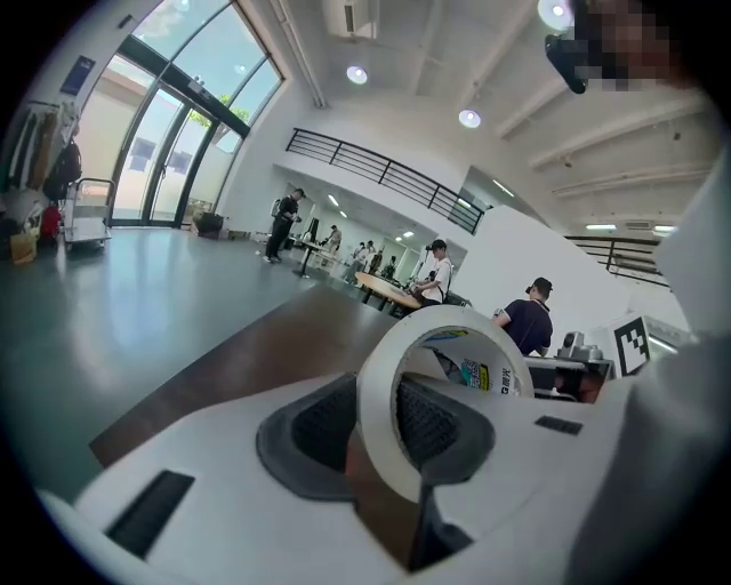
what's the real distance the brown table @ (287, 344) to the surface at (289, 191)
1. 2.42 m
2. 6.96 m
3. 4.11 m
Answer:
2
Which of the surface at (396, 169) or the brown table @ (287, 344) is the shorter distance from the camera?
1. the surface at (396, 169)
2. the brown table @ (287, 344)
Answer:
2
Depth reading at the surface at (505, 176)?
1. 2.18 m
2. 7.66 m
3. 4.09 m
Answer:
3
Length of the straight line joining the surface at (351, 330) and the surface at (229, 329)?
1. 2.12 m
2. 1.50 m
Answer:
2
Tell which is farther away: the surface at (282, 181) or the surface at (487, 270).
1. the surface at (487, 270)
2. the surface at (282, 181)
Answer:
2
